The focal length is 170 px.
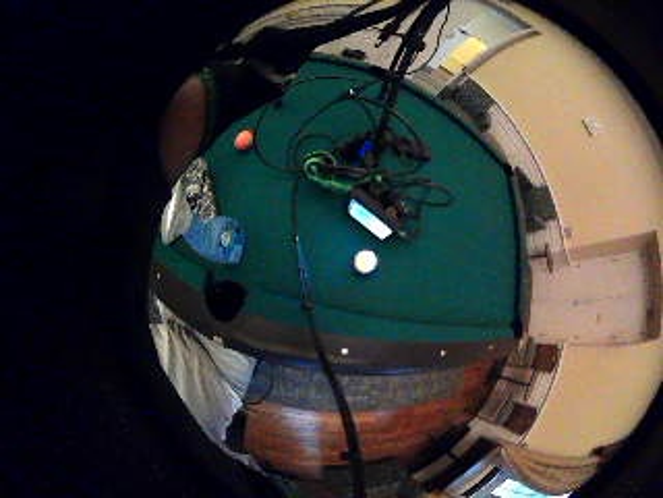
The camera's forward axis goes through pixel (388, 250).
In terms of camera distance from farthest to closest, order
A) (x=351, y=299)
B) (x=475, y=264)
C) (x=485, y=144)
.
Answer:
(x=485, y=144) > (x=475, y=264) > (x=351, y=299)

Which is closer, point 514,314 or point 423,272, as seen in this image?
point 423,272

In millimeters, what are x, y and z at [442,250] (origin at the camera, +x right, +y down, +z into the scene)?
(156, -4, 482)

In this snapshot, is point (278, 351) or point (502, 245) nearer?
point (278, 351)

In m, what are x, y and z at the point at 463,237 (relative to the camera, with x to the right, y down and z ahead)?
(0.247, -0.046, 0.531)

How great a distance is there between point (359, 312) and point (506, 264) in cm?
64.4

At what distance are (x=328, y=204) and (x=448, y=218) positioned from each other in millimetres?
364

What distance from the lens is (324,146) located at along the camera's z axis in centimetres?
39.8

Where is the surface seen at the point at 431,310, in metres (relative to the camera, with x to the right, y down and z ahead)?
(0.116, 0.158, 0.431)

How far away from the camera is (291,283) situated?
0.30 meters

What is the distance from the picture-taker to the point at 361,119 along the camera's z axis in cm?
46.6

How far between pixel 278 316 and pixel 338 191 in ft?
1.01

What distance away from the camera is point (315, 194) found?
0.37 m

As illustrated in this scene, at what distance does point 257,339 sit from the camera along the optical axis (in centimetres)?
23.4

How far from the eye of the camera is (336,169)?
0.26m

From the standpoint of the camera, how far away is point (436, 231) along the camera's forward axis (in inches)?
19.15

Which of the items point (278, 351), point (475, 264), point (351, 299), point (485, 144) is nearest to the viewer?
point (278, 351)

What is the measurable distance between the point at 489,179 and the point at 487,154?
23.9cm

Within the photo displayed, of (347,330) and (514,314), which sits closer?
(347,330)

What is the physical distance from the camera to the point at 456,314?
1.514 feet

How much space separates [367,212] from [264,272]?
9.89 inches

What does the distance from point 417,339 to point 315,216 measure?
36.4 cm

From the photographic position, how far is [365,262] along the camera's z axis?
34.5 centimetres
